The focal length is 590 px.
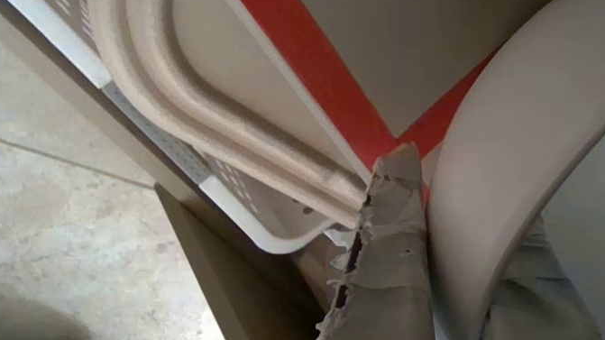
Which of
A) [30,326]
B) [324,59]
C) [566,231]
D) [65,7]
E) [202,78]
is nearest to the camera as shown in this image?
[324,59]

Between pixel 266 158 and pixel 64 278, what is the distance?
510mm

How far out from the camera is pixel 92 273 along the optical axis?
0.682 m

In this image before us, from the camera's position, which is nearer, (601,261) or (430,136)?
(430,136)

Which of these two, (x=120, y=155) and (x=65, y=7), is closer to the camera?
(x=65, y=7)

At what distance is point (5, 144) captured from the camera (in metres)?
0.596

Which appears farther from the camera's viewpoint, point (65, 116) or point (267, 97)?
point (65, 116)

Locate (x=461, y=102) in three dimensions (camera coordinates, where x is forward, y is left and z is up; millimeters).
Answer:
(124, -34, 15)

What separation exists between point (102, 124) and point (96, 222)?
0.111 m

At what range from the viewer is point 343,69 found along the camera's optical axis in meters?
0.125

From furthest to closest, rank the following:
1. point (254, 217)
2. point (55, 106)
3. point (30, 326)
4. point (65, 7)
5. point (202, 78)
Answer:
point (30, 326) → point (55, 106) → point (254, 217) → point (65, 7) → point (202, 78)

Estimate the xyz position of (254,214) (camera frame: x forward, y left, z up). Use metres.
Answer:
(0.391, 0.030, -0.029)

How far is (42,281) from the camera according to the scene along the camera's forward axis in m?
0.664

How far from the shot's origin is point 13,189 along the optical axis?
0.614 m

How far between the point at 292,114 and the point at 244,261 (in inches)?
17.33

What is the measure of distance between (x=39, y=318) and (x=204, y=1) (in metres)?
0.578

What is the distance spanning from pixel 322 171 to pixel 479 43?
0.122 metres

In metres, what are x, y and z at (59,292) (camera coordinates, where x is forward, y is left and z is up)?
(0.677, 0.263, -0.135)

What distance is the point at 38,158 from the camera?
612mm

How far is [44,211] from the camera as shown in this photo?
0.635 meters

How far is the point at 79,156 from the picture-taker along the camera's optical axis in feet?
2.053

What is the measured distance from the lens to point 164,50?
0.212m

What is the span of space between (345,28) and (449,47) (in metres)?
0.027
